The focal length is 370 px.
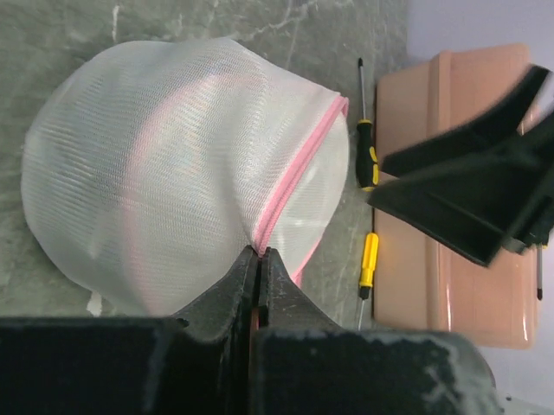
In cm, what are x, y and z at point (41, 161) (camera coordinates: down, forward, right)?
(-2.3, 18.2, -11.5)

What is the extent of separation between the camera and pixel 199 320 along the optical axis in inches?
3.03

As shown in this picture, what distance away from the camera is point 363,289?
540mm

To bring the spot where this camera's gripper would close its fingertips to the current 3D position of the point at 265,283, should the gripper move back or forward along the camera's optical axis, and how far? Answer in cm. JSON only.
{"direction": "back", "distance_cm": 4.8}

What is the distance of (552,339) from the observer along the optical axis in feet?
2.001

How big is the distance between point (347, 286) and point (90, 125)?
0.419 m

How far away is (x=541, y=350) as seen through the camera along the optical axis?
0.617m

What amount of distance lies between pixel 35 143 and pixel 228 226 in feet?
0.372

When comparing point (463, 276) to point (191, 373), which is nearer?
point (191, 373)

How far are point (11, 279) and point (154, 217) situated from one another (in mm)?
109

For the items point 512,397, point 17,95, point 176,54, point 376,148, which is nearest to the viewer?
point 176,54

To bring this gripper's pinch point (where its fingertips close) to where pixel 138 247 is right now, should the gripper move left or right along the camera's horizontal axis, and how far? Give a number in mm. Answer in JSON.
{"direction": "left", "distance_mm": 56}

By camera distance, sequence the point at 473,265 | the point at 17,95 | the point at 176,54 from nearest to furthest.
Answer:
the point at 176,54 < the point at 17,95 < the point at 473,265

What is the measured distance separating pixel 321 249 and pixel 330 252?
0.021 metres

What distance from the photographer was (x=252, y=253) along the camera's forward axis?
13.1 cm

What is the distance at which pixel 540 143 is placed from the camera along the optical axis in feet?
0.601

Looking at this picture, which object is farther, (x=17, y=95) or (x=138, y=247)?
(x=17, y=95)

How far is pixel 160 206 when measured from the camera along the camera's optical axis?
0.159 meters

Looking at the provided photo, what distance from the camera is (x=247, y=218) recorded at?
145 mm

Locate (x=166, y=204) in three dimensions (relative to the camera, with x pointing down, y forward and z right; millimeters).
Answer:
(-1, 158, -47)

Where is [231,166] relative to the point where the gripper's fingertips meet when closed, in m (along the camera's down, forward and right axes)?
(-0.035, 0.004, -0.013)

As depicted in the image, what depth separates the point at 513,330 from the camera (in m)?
0.464

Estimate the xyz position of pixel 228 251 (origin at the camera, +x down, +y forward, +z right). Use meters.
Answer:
(0.018, 0.155, -0.020)

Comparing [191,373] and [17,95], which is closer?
[191,373]

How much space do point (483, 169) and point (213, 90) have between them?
14.9 cm

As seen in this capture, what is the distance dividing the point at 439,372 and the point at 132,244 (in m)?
0.154

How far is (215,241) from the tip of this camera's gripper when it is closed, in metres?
0.022
